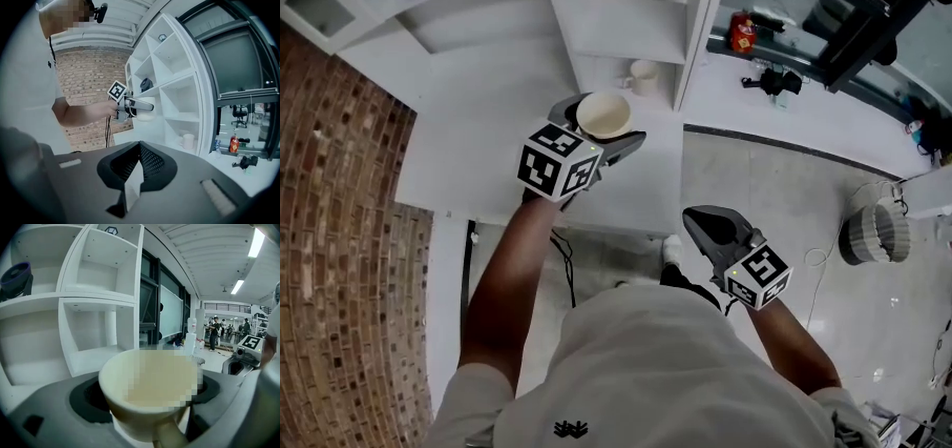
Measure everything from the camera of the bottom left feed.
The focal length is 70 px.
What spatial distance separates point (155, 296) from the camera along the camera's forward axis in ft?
4.234

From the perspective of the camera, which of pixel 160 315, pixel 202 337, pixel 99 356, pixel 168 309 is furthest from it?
pixel 202 337

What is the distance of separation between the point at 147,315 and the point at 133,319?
1142 millimetres

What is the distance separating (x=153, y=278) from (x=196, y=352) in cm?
299.1

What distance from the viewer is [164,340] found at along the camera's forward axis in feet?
6.993

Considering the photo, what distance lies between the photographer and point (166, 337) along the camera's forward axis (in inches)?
86.58

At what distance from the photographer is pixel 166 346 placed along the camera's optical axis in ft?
7.022

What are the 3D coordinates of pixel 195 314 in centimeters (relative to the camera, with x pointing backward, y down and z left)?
(-286.8, -103.8, -264.2)

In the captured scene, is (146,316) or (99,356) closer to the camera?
(99,356)

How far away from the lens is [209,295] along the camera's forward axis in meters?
2.851

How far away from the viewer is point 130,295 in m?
0.286

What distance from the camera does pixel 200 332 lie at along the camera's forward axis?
9.083 ft

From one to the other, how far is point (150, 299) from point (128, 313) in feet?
3.968

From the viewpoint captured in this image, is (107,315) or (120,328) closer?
(120,328)

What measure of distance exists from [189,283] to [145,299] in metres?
2.235

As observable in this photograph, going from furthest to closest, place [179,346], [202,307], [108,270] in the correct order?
1. [202,307]
2. [179,346]
3. [108,270]

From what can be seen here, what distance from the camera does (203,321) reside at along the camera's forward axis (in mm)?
2608

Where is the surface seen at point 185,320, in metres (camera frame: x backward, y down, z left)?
(-2.609, -0.641, -1.829)

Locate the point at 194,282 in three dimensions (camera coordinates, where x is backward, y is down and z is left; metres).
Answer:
(-2.035, -2.159, -2.123)

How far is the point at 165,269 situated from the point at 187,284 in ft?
4.159

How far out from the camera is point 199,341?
245.8cm

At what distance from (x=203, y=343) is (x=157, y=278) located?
326.1 centimetres

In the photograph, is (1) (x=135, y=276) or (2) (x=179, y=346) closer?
(1) (x=135, y=276)
